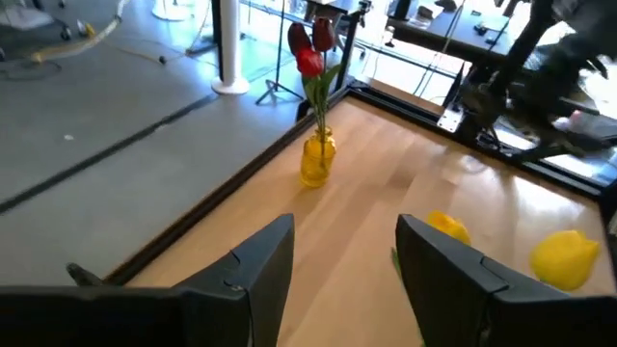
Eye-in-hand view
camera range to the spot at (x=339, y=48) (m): 3.004
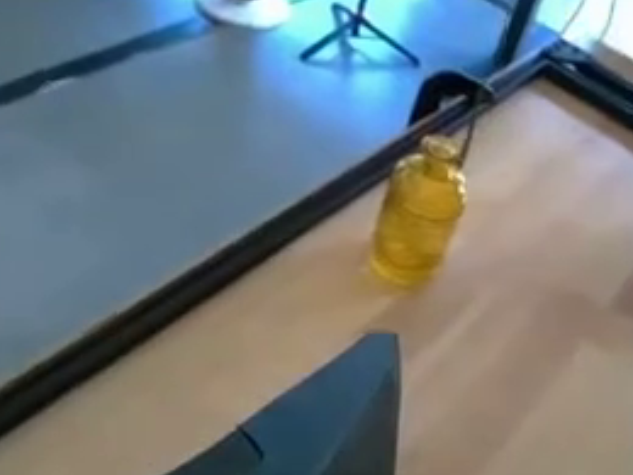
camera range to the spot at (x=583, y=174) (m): 0.830
